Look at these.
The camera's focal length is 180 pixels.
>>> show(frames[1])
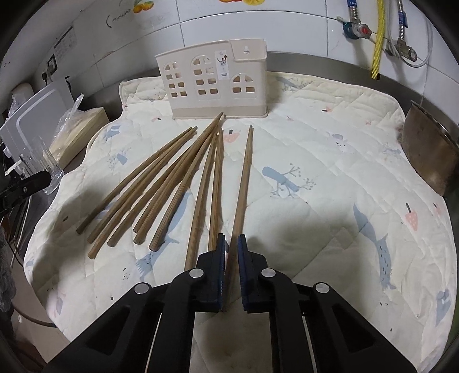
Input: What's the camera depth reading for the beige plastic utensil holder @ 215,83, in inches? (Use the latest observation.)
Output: around 9.8 inches
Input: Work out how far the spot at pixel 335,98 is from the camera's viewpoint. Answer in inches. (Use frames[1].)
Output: around 11.3 inches
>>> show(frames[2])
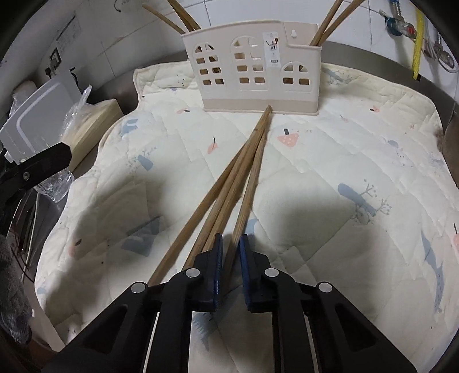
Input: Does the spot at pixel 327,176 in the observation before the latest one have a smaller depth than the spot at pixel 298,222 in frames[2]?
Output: no
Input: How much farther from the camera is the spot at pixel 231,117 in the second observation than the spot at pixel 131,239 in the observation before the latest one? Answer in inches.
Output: 3.7 inches
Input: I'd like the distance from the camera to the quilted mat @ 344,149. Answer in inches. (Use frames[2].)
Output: around 6.7 inches
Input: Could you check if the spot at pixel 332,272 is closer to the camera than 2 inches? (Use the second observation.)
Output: no
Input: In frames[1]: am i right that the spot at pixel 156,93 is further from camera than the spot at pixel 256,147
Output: yes
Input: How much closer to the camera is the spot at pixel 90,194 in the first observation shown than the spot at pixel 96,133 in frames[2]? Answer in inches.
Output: 4.8 inches
